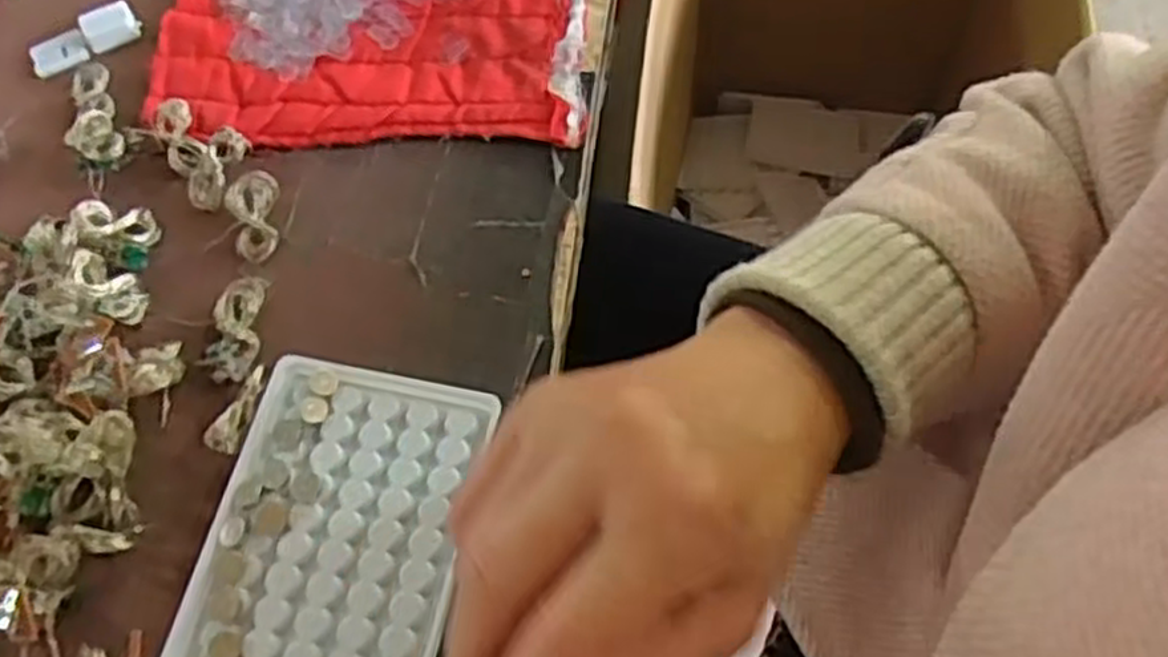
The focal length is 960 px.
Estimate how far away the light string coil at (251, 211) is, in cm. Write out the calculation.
Edge pixels: (253, 169), (253, 265)
Actual span ≈ 4.3 cm
Span in pixels = 265 − 169 = 96 px
Depth = focal length × actual span ÷ span in pixels = 960 × 4.3 ÷ 96 = 43.0 cm
